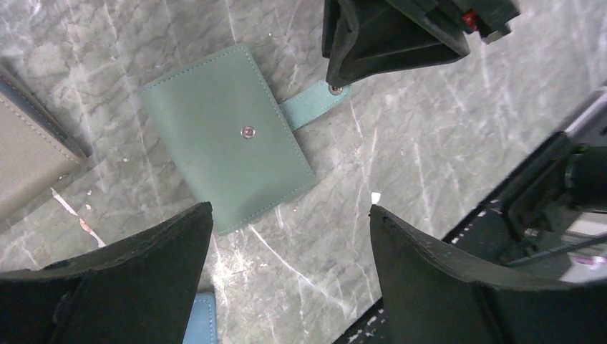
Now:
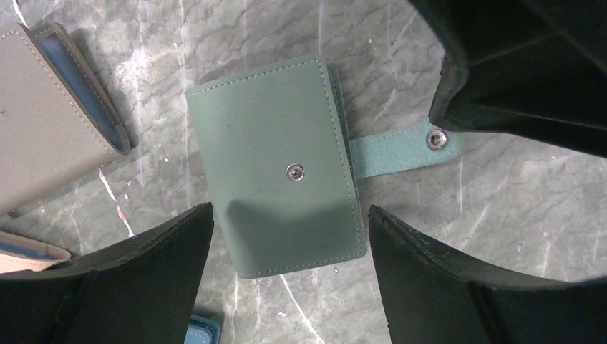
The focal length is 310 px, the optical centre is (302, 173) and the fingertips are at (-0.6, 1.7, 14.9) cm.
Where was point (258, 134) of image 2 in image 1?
[211, 110]
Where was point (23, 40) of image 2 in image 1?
out of view
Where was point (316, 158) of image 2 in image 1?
[260, 118]
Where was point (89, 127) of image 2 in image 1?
[46, 138]
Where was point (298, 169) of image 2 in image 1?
[250, 129]
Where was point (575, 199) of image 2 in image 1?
[418, 112]
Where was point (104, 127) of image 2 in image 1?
[59, 138]
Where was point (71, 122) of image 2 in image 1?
[26, 137]
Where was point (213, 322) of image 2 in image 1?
[206, 296]
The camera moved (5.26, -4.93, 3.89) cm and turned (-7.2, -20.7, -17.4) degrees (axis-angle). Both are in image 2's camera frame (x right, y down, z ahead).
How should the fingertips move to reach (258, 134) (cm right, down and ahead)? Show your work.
Match in image 1: (211, 110)
Lens distortion: small
With the camera's turn undone = (211, 110) rotated by (7.2, 20.7, 17.4) degrees = (352, 63)
Parallax in x = 352 - 258 = 94 px
Pixels from centre = 352 - 302 = 50 px
Depth = (focal length · move right - pixels from centre · move ahead) / parallax = (310 · 5.26 - 50 · 3.89) / 94 = (1630.6 - 194.5) / 94 = 1436.1 / 94 = 15.3 cm
Right of the camera = (x - centre x) · depth / focal length = (258 - 302) · 15.3 / 310 = -2.2 cm
Down from the camera = (y - centre y) · depth / focal length = (134 - 173) · 15.3 / 310 = -1.9 cm
From the fingertips = (right, down, depth) - fingertips = (-2.2, -1.9, 15.3) - (-0.6, 1.7, 14.9) = (-1.6, -3.6, 0.4) cm
Between the fingers? no
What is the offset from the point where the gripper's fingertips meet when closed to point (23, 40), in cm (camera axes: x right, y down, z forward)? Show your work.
Match in image 1: out of view, so can't triangulate
Depth ≈ 14.7 cm
Right of the camera ≈ -13.4 cm
Down from the camera ≈ -6.4 cm
From the fingertips = (right, down, depth) - fingertips = (-13.4, -6.4, 14.7) - (-0.6, 1.7, 14.9) = (-12.8, -8.1, -0.2) cm
Between the fingers? no
